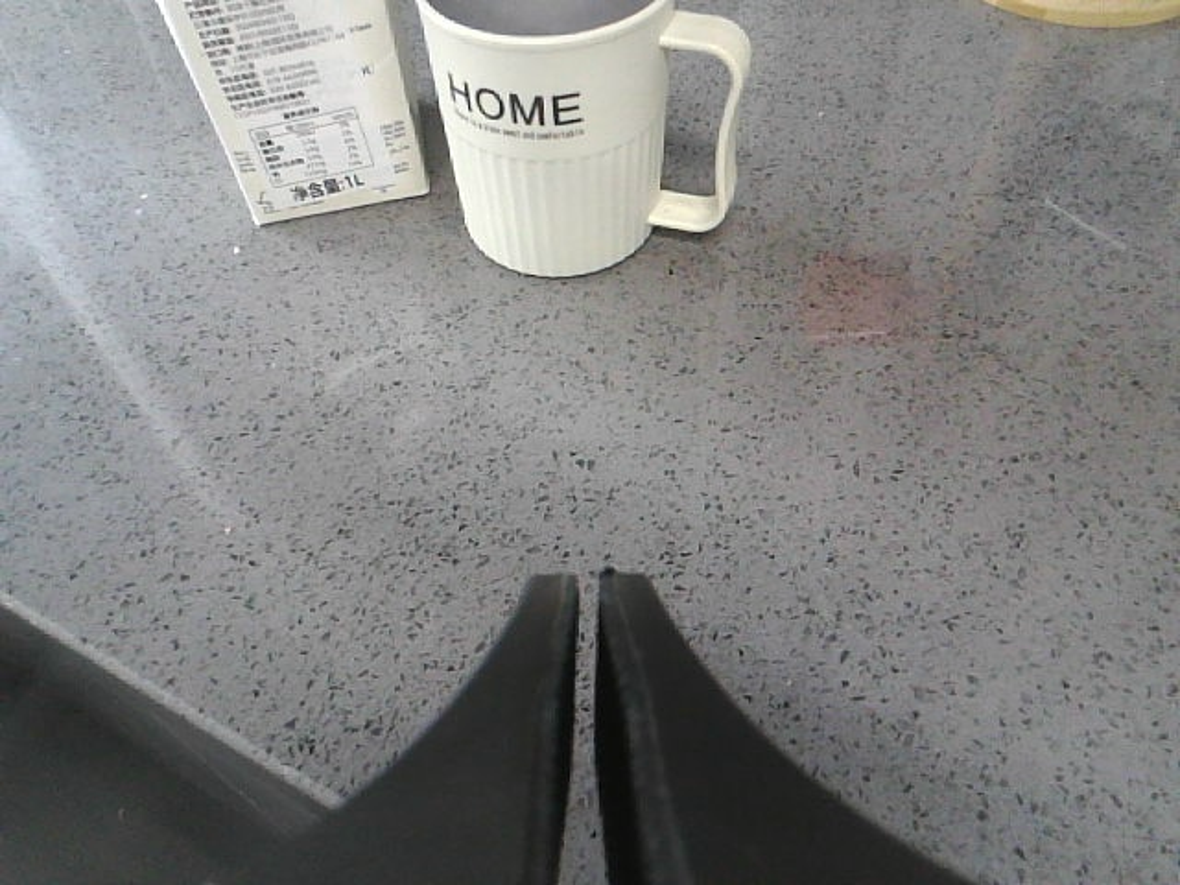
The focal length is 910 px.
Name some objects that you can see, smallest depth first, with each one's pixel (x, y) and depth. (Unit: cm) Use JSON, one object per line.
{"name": "white mug", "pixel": [554, 135], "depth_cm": 29.0}
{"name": "white milk carton", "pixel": [310, 104], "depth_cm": 32.5}

